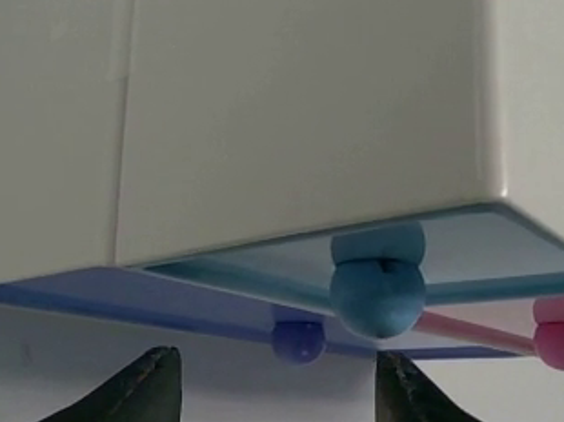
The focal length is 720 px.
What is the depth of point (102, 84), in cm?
15.0
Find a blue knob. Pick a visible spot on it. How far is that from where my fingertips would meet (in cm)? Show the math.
Where the fingertips would meet: at (275, 365), depth ≈ 14.9 cm
Blue knob: at (377, 295), depth ≈ 13.7 cm
Forward = object depth - fingertip depth = 13.7 - 14.9 = -1.2 cm
Right of the fingertips ≈ 2.0 cm
Down from the fingertips ≈ -1.5 cm
Straight-line distance = √(forward² + right² + down²) = √((-1.2)² + 2.0² + (-1.5)²) = 2.8 cm
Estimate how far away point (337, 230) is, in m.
0.106
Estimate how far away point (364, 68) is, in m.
0.106
